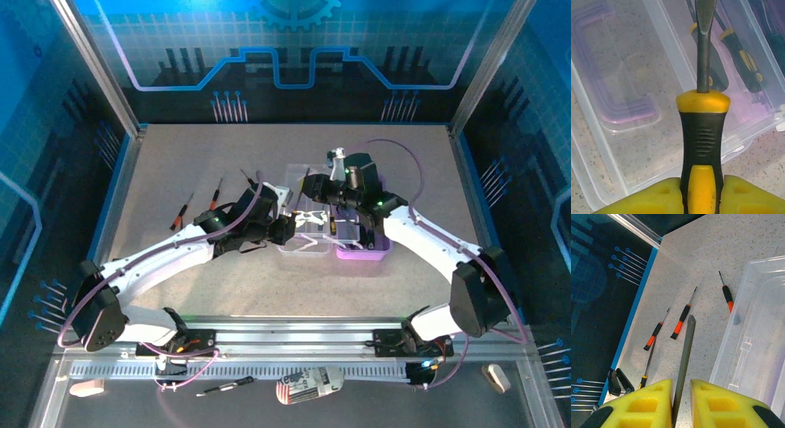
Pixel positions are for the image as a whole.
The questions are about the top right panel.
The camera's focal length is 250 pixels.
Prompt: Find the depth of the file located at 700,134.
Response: about 7.7cm

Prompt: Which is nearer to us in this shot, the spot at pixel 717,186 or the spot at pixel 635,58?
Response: the spot at pixel 717,186

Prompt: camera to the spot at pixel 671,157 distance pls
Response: about 26.2cm

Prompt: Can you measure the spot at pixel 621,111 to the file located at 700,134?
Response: about 18.9cm

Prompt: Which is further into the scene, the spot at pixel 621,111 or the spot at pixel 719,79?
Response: the spot at pixel 621,111

